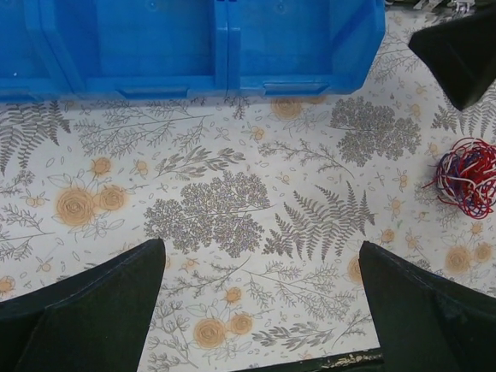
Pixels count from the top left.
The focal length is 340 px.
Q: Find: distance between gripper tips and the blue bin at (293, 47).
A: Looks like 34.4 centimeters.
